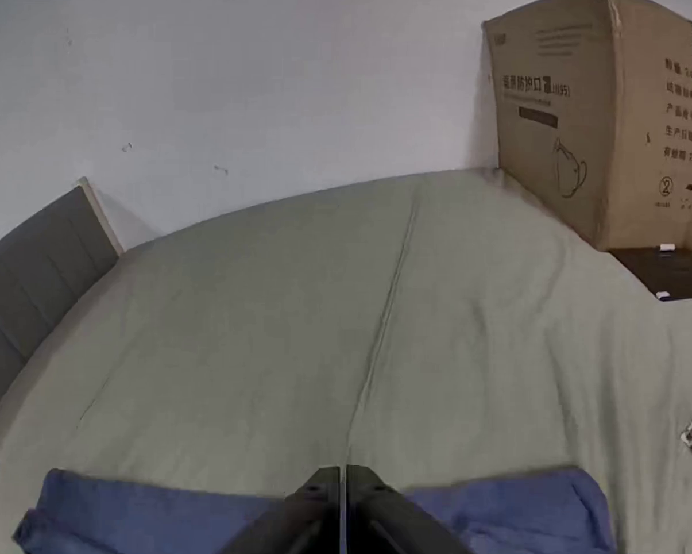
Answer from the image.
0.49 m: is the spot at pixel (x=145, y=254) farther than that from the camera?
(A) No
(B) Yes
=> B
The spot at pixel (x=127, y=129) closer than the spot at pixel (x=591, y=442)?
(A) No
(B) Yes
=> A
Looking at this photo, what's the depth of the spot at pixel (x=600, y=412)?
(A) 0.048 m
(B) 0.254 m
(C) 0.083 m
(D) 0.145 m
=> B
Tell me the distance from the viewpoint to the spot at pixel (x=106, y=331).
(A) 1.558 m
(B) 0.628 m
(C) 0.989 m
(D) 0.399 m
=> B
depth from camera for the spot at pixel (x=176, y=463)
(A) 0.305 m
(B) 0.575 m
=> A
